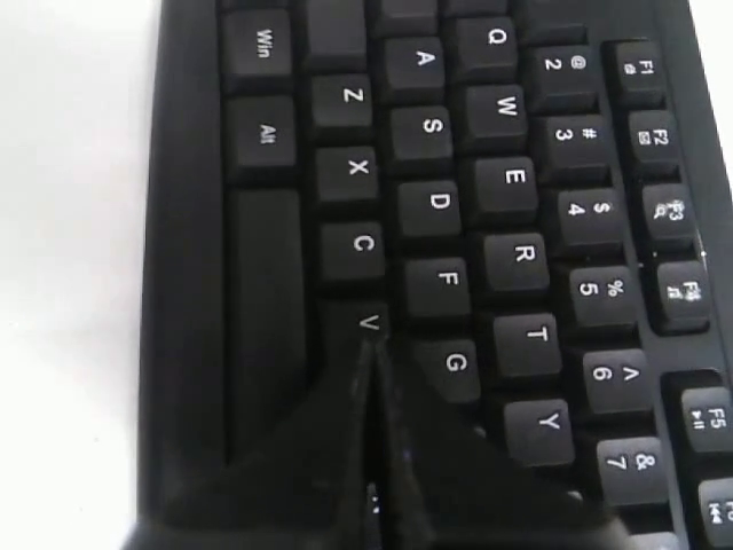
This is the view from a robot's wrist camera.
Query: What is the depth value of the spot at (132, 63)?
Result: That's 15.7 centimetres.
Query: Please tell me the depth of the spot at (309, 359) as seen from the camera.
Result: Looks like 12.6 centimetres.
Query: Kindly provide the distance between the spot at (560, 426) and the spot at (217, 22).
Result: It comes to 12.8 centimetres.
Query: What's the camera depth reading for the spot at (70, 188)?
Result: The spot at (70, 188) sits about 14.9 centimetres away.
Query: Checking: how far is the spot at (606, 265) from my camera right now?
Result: The depth is 13.4 centimetres.
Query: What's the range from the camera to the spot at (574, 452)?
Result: 12.3 centimetres or so.
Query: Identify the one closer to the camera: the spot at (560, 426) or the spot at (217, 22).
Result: The spot at (560, 426).
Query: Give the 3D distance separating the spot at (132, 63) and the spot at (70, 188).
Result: Roughly 3.8 centimetres.
